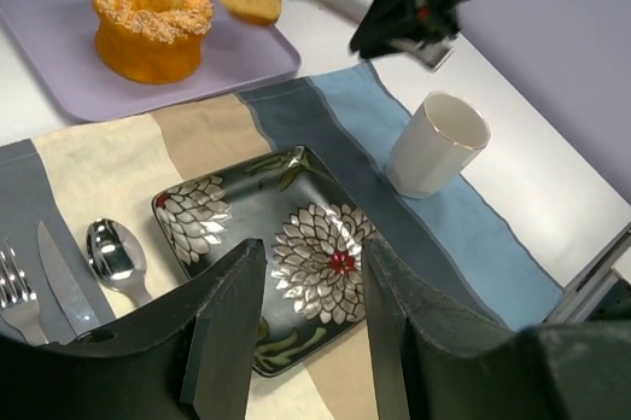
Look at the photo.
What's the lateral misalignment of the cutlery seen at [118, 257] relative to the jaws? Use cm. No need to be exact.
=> left: 16 centimeters
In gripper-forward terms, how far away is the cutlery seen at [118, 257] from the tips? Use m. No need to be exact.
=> about 0.12 meters
